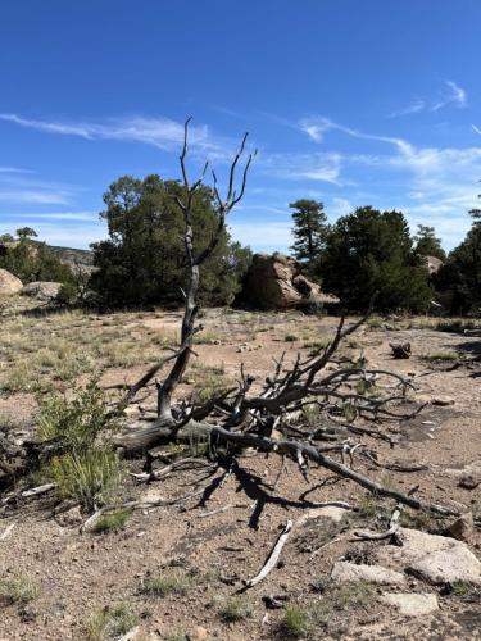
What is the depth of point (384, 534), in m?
3.60
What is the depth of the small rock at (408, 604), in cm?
294.5
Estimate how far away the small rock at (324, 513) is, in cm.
402.0
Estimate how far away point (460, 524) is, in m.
3.59
